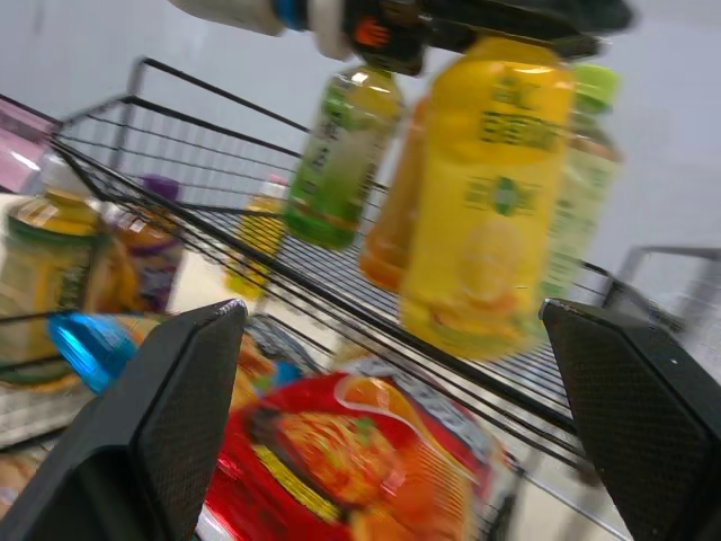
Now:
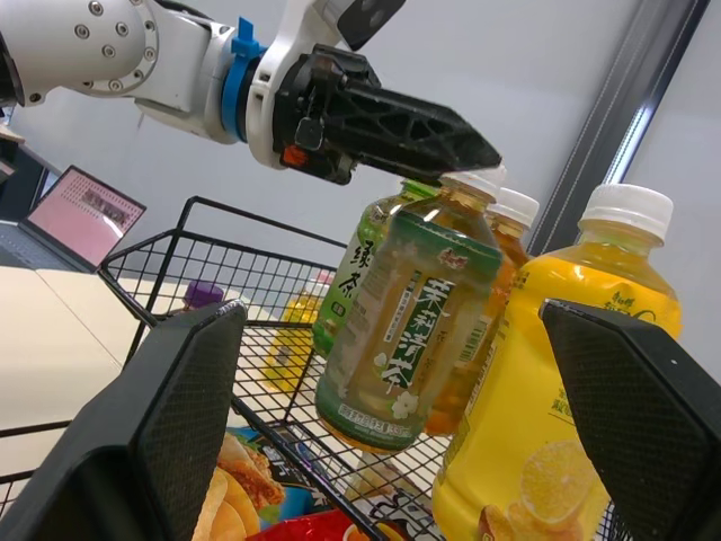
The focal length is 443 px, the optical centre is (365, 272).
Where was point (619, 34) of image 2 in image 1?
out of view
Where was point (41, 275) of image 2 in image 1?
out of view
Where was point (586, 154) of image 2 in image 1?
hidden
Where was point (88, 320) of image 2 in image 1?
hidden
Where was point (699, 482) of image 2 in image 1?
on the gripper
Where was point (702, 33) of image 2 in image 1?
out of view
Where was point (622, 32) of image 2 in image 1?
out of view
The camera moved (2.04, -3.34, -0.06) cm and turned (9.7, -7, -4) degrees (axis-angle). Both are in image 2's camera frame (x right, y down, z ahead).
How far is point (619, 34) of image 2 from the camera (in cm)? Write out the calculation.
Same point in image 1: out of view, so can't triangulate
Depth ≈ 75.0 cm
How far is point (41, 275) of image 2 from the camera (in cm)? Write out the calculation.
Same point in image 1: out of view, so can't triangulate
Depth ≈ 64.1 cm
